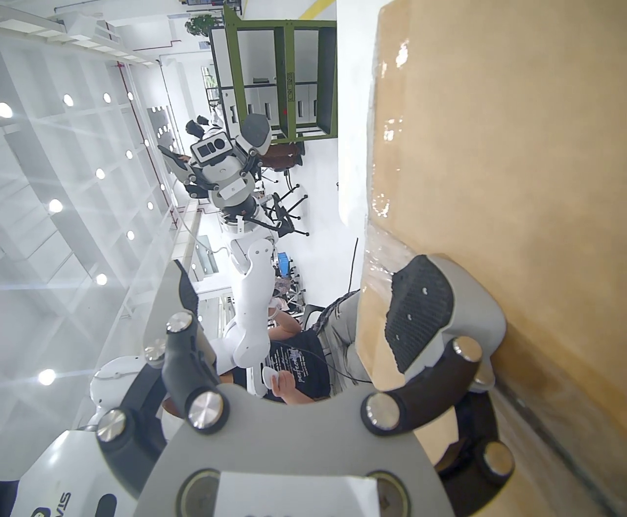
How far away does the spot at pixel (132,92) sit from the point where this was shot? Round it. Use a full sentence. In this image, the depth of the spot at pixel (132,92) is roughly 5.1 meters.
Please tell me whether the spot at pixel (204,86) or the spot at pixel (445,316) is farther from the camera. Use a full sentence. Comparing the spot at pixel (204,86) with the spot at pixel (445,316), the object at greater depth is the spot at pixel (204,86).
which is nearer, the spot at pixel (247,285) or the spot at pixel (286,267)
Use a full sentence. The spot at pixel (247,285) and the spot at pixel (286,267) differ in depth, and the closer of them is the spot at pixel (247,285).
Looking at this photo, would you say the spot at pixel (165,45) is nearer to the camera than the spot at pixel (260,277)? no
